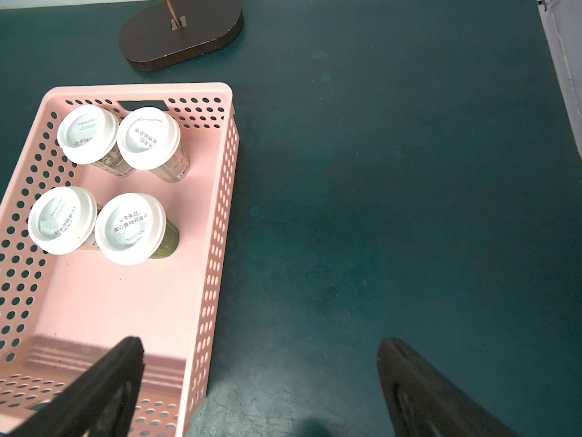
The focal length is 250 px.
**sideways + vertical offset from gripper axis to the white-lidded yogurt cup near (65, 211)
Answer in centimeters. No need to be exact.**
Left by 22 centimeters and down by 4 centimeters.

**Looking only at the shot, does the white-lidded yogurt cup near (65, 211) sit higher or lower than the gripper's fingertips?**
Higher.

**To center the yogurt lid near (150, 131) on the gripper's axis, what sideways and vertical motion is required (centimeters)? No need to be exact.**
Left by 13 centimeters and up by 4 centimeters.

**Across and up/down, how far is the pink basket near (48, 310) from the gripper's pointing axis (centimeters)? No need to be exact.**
Left by 27 centimeters and down by 16 centimeters.

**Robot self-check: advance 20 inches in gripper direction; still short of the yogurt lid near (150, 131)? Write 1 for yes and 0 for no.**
0

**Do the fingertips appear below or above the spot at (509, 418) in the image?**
Above.

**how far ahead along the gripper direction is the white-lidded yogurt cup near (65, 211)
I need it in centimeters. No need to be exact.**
19 centimeters.

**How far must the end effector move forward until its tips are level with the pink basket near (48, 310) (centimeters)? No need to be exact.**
17 centimeters.

